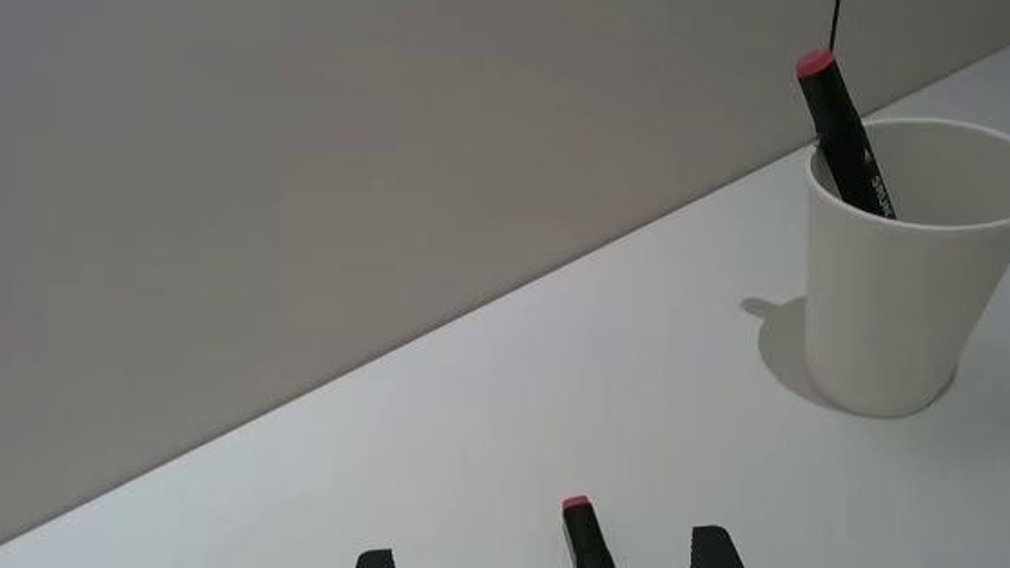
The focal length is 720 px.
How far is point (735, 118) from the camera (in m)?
0.470
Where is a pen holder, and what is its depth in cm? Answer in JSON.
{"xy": [902, 289], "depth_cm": 27.4}
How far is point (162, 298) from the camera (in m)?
0.316
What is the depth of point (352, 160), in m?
0.335
